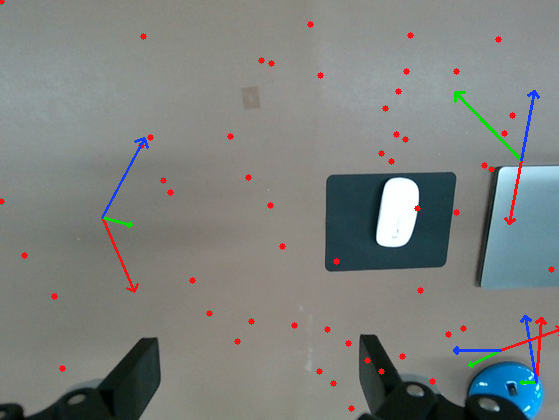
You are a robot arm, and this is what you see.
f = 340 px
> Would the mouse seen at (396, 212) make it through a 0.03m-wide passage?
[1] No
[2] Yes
[1]
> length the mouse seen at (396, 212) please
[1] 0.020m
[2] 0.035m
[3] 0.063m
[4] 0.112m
[4]
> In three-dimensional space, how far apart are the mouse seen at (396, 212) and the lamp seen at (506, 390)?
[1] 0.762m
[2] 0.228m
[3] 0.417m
[3]
